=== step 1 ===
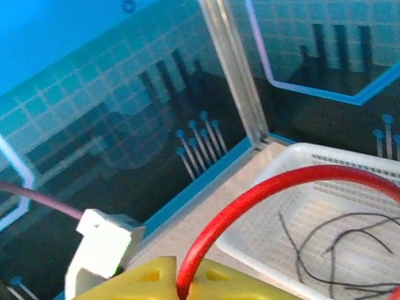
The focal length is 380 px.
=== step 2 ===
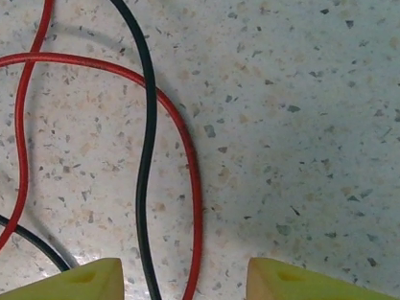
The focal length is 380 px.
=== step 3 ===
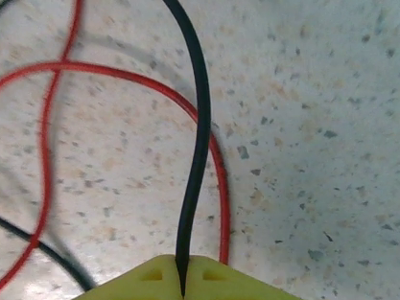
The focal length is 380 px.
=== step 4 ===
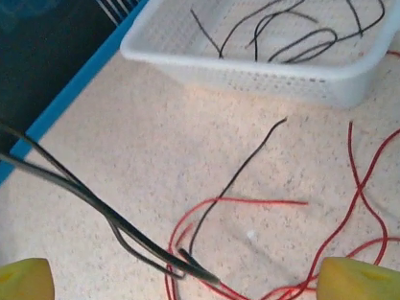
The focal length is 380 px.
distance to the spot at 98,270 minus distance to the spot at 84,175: -4 inches
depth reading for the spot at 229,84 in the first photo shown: 35 inches
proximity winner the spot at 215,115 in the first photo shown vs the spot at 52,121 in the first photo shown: the spot at 52,121 in the first photo shown
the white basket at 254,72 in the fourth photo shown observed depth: 15 inches
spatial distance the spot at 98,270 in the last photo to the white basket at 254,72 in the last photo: 12 inches
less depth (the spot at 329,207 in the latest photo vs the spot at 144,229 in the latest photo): the spot at 329,207 in the latest photo
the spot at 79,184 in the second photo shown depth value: 6 inches
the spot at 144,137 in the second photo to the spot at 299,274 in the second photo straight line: 3 inches
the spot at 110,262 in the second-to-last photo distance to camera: 5 inches
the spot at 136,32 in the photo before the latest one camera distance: 5 inches
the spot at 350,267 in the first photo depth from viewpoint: 24 inches
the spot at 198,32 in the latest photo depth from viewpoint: 24 inches
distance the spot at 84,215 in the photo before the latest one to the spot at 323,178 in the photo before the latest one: 3 inches
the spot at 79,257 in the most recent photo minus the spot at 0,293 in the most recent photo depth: 16 inches
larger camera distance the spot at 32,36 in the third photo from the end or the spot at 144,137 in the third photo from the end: the spot at 32,36 in the third photo from the end
